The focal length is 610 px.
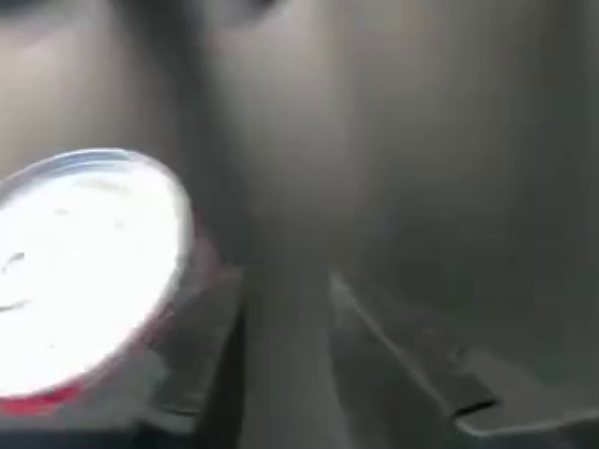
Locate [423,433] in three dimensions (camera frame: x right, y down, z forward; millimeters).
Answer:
(13, 22, 67)

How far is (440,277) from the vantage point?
0.594 feet

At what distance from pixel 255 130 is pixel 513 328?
11.8 centimetres

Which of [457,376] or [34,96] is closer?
[457,376]

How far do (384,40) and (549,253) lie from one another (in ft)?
0.377

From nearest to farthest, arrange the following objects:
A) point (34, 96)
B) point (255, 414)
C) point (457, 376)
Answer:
point (457, 376)
point (255, 414)
point (34, 96)

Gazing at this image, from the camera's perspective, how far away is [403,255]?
0.616 feet

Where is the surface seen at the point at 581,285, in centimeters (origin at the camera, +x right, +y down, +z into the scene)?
(7.5, 1.6, 17.2)

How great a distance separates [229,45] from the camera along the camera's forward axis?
270mm

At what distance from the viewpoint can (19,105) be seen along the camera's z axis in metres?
0.278

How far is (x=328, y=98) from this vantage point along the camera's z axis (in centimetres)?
23.6

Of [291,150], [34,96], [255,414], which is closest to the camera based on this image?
[255,414]

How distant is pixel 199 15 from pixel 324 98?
9.6 centimetres

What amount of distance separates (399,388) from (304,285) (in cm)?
11.6

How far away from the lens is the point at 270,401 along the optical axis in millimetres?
169

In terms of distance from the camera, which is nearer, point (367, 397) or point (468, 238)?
point (367, 397)

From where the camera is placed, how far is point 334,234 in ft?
0.647

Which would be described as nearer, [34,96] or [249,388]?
[249,388]

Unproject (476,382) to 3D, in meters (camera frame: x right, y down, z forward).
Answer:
(0.019, 0.017, 0.068)

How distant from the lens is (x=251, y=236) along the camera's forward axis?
203 mm

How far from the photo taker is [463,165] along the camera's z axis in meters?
0.204

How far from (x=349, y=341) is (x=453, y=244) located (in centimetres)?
10.4

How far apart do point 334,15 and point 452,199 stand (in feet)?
0.375
